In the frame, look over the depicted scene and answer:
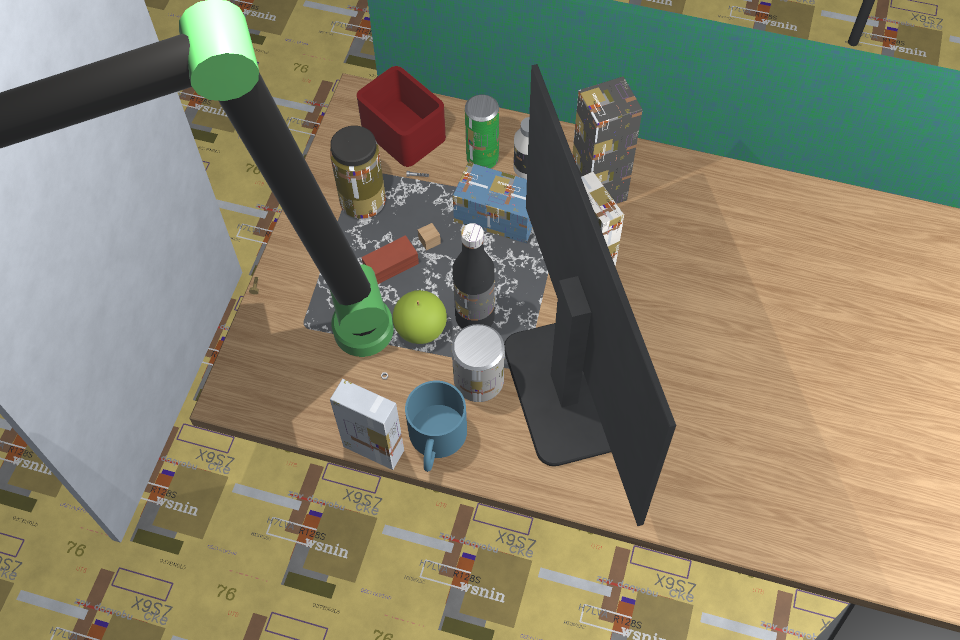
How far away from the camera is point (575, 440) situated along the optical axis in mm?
1682

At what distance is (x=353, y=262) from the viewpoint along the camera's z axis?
5.211ft

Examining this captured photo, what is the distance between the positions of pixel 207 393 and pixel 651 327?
0.67 meters

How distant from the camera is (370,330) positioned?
5.608 feet

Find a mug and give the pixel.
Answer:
[436, 418]

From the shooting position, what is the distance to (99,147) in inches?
78.83

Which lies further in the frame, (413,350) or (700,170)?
(700,170)

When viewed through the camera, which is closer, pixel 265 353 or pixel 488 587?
pixel 265 353

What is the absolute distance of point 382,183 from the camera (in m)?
1.84

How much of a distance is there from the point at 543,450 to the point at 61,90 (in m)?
0.82

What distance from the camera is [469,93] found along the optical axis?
7.371 feet

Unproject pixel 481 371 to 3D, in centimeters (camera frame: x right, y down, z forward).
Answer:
(0.2, 7.1, 163.2)

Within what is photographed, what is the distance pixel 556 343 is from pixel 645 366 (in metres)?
0.35

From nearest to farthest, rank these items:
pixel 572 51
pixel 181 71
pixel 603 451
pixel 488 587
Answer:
1. pixel 181 71
2. pixel 603 451
3. pixel 572 51
4. pixel 488 587

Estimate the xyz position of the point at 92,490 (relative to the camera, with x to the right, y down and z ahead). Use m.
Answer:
(-0.757, 0.333, 2.301)

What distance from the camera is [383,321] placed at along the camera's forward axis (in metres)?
1.70

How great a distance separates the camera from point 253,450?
2.60m

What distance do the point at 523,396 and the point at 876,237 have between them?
626 mm

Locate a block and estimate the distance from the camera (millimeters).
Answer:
(429,236), 1833 millimeters
